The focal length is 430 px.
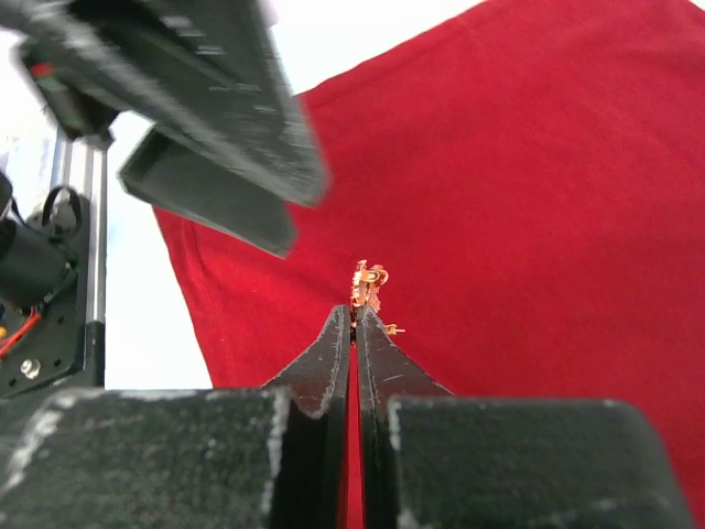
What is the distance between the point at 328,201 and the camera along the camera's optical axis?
0.355 metres

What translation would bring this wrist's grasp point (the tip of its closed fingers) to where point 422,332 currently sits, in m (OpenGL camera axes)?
(0.043, -0.025, -0.129)

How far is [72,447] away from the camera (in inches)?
1.25

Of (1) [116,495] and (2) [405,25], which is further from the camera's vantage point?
(2) [405,25]

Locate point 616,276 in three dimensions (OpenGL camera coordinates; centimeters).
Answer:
(16.0, -0.5, -26.3)

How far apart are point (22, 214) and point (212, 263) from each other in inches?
10.48

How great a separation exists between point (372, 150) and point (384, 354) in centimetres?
29.7

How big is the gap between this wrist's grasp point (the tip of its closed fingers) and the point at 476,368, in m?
0.138

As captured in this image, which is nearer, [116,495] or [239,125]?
[116,495]

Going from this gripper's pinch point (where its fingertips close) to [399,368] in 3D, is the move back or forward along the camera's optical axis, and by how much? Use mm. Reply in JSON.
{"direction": "back", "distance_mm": 59}

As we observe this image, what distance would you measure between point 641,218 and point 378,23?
33.9cm

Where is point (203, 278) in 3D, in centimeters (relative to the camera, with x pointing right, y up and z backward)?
(-12.5, -0.9, -34.8)

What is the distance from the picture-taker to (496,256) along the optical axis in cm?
29.1

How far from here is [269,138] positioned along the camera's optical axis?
0.132 m

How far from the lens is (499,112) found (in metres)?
0.354

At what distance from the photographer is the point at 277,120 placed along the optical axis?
0.134m

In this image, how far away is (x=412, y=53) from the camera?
1.385 feet

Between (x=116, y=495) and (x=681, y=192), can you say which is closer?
(x=116, y=495)

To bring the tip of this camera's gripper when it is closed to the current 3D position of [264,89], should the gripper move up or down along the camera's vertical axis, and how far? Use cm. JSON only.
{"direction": "up", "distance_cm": 7.2}

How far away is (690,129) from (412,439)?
0.370 metres

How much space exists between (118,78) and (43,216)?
0.393 metres

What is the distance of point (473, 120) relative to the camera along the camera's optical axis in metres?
0.357

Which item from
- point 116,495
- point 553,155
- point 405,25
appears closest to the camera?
point 116,495

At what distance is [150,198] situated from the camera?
17.9 cm

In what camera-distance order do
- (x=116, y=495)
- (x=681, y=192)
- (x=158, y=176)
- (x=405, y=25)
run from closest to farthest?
(x=116, y=495) < (x=158, y=176) < (x=681, y=192) < (x=405, y=25)

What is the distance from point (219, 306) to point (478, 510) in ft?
1.060

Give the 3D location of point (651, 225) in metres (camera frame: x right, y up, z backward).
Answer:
(0.188, 0.027, -0.273)
